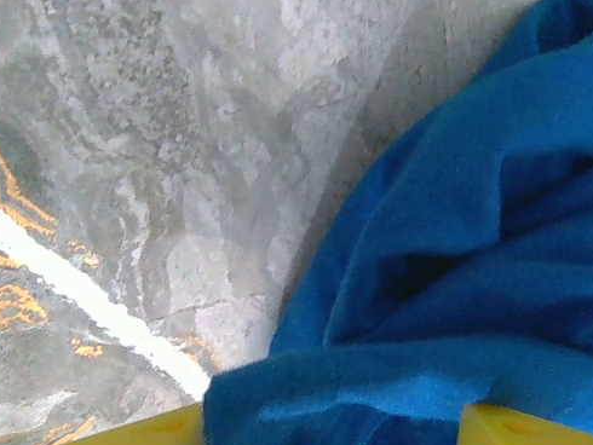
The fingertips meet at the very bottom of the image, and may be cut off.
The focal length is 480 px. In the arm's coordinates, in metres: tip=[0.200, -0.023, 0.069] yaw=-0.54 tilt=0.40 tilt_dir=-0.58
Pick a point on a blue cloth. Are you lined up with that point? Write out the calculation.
Blue cloth: at (519, 260)
Where the gripper would land: (343, 428)
Error right in the image ≈ 0.042 m
Error up in the image ≈ 0.026 m
Image right, in the arm's axes = (cos(yaw), sin(yaw)) = (cos(-0.54), sin(-0.54)) = (0.858, -0.514)
Image up, in the arm's axes = (-sin(yaw), cos(yaw)) = (0.514, 0.858)
Move = error right × image right + error up × image up = 0.042 × (0.858, -0.514) + 0.026 × (0.514, 0.858) = (0.049, 0.001) m
Target = tip + move = (0.200, -0.023) + (0.049, 0.001) = (0.249, -0.022) m
Length of the move = √(0.049² + 0.001²) = 0.049 m
Lined up (within 0.02 m)? 0.049 ≥ 0.02, so no
